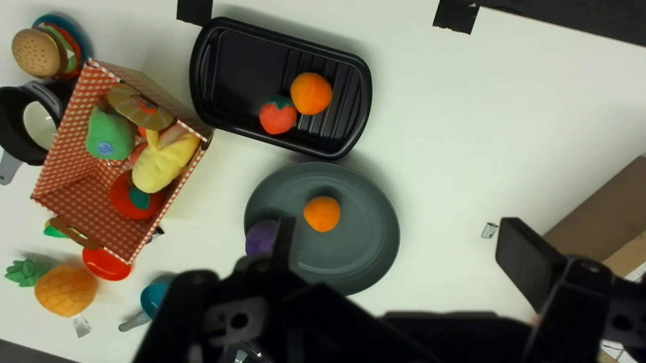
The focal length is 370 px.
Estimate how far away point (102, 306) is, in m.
0.78
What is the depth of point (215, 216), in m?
0.65
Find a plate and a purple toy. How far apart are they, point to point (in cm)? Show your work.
Plate: at (346, 255), depth ~ 63.4 cm
Purple toy: at (261, 235), depth ~ 57.7 cm
Offset across the image ~ 14.3 cm
Depth offset = 63.4 - 57.7 = 5.7 cm
Straight-line distance = sqrt(offset across the image**2 + depth offset**2) = sqrt(14.3**2 + 5.7**2) = 15.4 cm
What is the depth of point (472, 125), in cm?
52.2
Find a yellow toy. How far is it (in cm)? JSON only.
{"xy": [162, 160], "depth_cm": 51.5}
